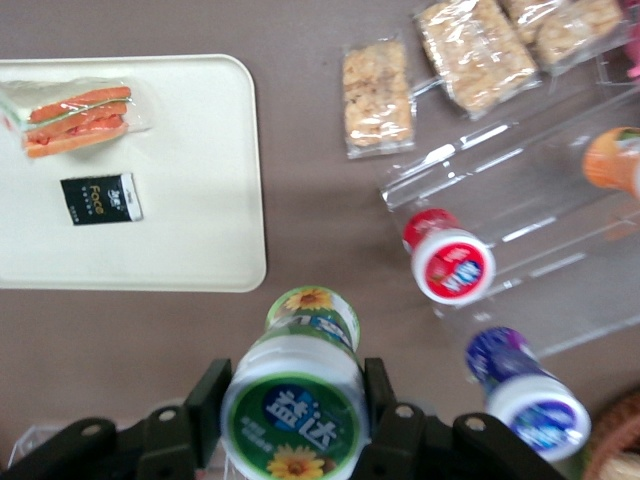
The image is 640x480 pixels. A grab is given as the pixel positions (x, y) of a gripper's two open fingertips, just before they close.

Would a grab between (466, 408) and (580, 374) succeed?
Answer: Yes

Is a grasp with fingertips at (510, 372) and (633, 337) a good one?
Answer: No

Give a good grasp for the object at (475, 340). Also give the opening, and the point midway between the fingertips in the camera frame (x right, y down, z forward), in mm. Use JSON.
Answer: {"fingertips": [[505, 421], [551, 353]], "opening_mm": 63, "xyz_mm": [143, 104, 268]}

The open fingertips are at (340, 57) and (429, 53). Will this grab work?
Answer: No

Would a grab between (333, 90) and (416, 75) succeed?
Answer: Yes

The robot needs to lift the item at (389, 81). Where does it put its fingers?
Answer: [[333, 100], [421, 92]]

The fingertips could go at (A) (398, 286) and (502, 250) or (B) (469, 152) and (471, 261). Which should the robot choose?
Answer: A

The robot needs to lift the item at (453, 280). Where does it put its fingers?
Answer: [[402, 280], [488, 229]]

